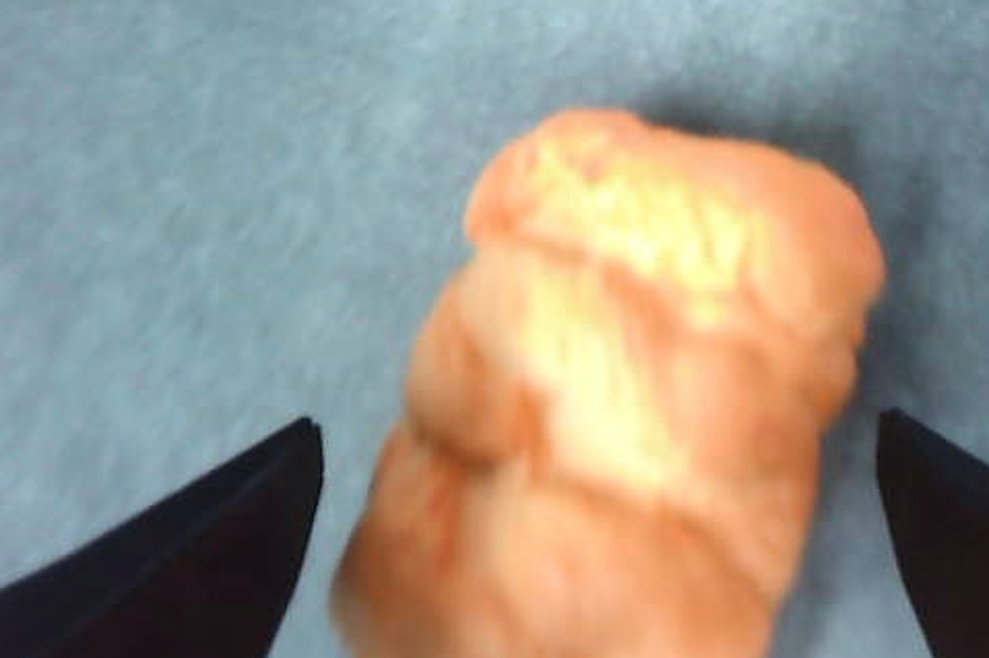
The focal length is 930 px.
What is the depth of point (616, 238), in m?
0.115
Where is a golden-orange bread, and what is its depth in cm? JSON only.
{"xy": [579, 539], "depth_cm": 10.6}
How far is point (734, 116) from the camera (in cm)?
15.3
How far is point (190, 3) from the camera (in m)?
0.167
